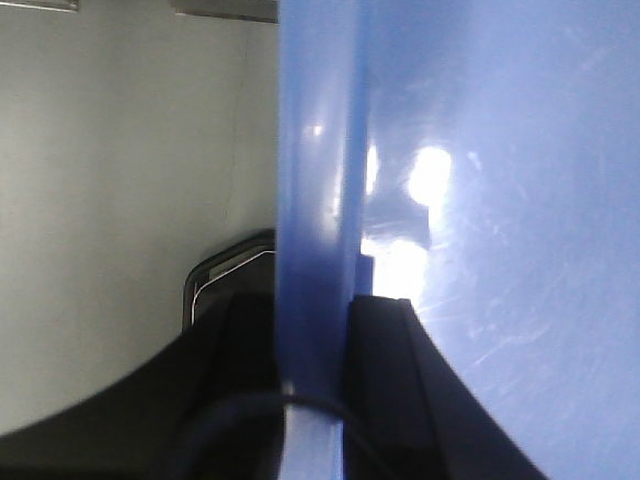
Can you estimate how far the point at 344,20 is from the point at 52,367, in cm? Roughly is fine. -> 111 centimeters.
Would the point at 11,310 be more than 70 centimeters from the camera in this shot? Answer yes or no. -> Yes.
Depth to the point at 167,293, please. I need it in cm. Roughly is fine. -> 107 centimeters.
Which is the more distant of the point at 145,432 and the point at 129,361? -> The point at 129,361.
Compare the point at 344,20 with the point at 52,367: which one is closer to the camera? -> The point at 344,20.
the depth at the point at 287,404, in cm? Roughly is fine. -> 9 centimeters.
